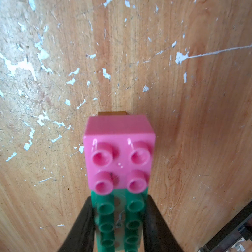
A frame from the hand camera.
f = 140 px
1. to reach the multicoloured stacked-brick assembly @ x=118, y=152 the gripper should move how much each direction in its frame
0.1 cm left, 4.8 cm up, 1.1 cm back
